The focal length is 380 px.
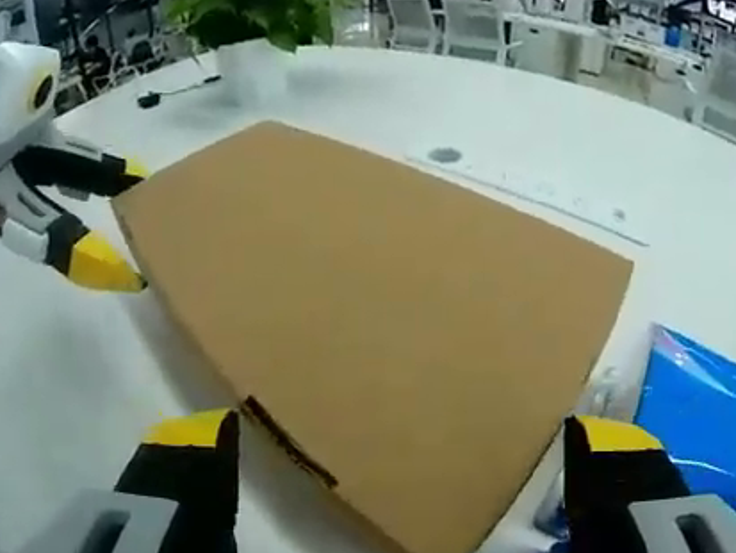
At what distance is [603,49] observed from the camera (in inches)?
133.38

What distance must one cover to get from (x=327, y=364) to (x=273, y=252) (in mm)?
64

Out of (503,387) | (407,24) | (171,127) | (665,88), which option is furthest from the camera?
(407,24)

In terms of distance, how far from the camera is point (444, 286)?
0.457 feet

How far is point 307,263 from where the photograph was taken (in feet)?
0.508

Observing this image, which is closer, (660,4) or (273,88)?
(273,88)

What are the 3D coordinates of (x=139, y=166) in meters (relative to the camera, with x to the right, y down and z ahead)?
(-0.183, -0.083, 0.250)

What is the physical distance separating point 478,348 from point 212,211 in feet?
0.501

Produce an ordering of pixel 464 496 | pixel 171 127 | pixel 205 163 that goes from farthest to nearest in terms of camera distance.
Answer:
pixel 171 127 → pixel 205 163 → pixel 464 496

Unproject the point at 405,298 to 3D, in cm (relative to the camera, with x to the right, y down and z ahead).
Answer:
(1.4, 0.8, 13.7)

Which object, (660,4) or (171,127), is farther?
(660,4)

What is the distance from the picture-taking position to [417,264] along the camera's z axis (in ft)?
0.487

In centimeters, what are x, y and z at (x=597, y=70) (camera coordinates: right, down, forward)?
(283.4, -252.2, 350.8)

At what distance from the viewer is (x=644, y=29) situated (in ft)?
10.310

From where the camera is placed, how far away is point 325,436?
0.101 metres

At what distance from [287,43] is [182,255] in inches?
22.22

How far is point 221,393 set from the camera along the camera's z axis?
0.217 metres

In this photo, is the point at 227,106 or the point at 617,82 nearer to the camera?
the point at 227,106

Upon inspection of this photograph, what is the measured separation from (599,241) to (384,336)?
10.66 inches

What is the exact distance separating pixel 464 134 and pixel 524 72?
50.7cm

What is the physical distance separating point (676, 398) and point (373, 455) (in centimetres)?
13.6

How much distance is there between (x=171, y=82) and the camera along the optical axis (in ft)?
3.261

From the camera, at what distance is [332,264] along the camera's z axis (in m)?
0.153
